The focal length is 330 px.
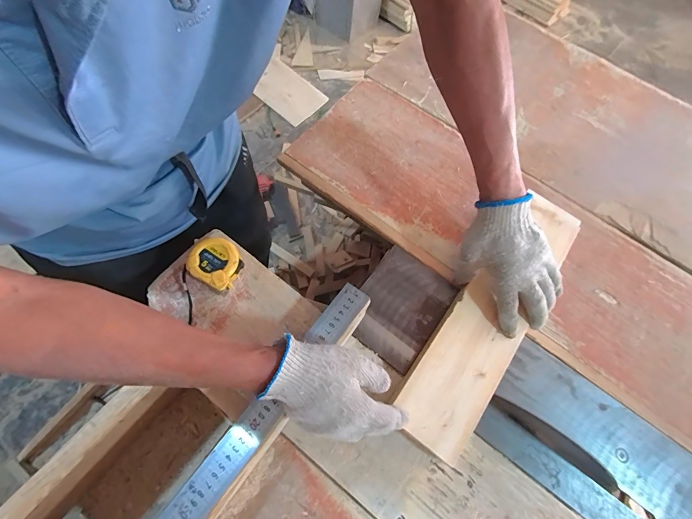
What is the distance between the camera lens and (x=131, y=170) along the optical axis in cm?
28.5

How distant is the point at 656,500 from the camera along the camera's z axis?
395mm

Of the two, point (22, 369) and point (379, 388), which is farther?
point (379, 388)

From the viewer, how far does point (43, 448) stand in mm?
485

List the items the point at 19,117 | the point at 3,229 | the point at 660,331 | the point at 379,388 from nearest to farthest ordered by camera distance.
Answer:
the point at 19,117, the point at 3,229, the point at 379,388, the point at 660,331

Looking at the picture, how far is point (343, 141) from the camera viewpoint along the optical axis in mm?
565

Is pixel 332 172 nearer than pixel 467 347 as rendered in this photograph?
No

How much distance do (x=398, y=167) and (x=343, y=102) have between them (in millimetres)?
164

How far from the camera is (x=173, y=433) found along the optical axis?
51.3 cm

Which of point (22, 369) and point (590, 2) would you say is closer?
point (22, 369)

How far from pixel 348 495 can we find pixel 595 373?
0.364m

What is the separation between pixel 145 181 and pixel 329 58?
5.692 ft

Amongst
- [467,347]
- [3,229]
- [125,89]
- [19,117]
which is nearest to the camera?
[19,117]

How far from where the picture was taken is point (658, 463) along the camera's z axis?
0.407 m

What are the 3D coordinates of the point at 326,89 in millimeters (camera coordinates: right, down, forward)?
(-97, -860, 1658)

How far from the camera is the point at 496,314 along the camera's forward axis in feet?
1.428

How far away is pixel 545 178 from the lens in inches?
22.32

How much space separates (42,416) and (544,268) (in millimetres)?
1495

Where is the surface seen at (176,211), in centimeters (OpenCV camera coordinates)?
(-22.2, -6.2, 42.8)

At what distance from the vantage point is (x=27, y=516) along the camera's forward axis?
1.213 ft

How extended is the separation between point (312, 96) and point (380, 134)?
3.975ft

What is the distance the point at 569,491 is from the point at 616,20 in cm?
246.5

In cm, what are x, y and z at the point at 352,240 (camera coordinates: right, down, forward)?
(2.8, -7.8, 132.6)
